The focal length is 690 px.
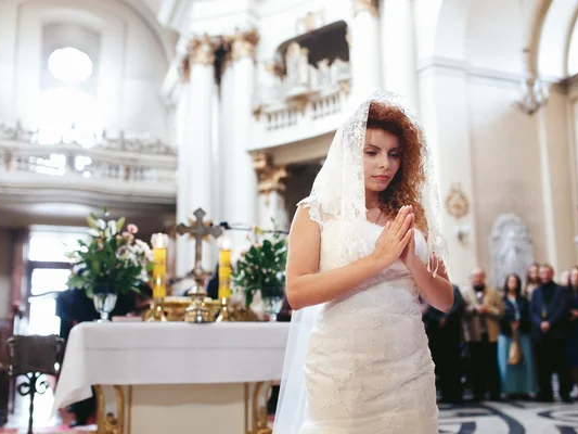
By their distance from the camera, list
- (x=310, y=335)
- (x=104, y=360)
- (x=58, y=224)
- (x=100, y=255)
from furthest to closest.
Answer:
1. (x=58, y=224)
2. (x=100, y=255)
3. (x=104, y=360)
4. (x=310, y=335)

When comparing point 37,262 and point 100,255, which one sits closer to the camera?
point 100,255

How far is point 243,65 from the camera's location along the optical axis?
46.8ft

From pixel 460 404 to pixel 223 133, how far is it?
8.57m

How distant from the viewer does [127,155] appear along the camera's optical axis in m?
16.1

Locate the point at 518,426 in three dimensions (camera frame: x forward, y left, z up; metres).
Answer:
(5.62, -1.88, -1.71)

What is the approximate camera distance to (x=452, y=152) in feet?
34.4

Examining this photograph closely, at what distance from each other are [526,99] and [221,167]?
6.44m

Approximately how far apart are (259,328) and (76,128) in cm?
1555

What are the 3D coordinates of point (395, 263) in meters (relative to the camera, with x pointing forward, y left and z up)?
(1.95, -0.30, -0.13)

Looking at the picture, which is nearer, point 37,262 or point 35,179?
point 35,179

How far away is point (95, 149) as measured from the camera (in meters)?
15.8

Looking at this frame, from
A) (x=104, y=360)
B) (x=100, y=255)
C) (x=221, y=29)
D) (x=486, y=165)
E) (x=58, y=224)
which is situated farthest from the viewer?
(x=58, y=224)

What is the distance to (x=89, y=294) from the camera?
4.85 meters

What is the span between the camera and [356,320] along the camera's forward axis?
1.86 m

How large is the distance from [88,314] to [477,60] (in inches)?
301

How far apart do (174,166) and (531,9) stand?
8.83m

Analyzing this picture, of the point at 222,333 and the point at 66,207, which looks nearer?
the point at 222,333

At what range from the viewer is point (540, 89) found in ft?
35.0

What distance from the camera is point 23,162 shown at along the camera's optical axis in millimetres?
15322

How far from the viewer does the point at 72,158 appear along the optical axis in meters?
15.6

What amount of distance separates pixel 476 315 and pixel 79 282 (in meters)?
5.23

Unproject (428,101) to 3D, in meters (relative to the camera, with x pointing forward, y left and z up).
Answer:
(10.54, -2.14, 1.77)
